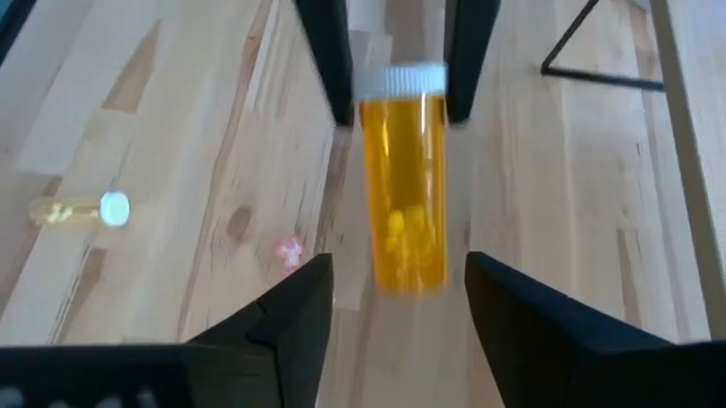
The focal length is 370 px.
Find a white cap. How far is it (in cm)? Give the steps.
Position in the image: (115, 213)
Edges: (115, 192), (115, 227)
Apparent span = 227 - 192 = 35 px
Physical span ≈ 2.8 cm
Depth = focal length · physical span / apparent span = 370 · 2.8 / 35 = 29.6 cm
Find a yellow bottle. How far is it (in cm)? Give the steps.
Position in the image: (51, 210)
Edges: (28, 209), (129, 209)
Apparent span = 129 - 28 = 101 px
Physical span ≈ 8.3 cm
Depth = focal length · physical span / apparent span = 370 · 8.3 / 101 = 30.4 cm
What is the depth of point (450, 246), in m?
0.314
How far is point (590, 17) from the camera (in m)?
0.411
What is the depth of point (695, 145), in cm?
19.2
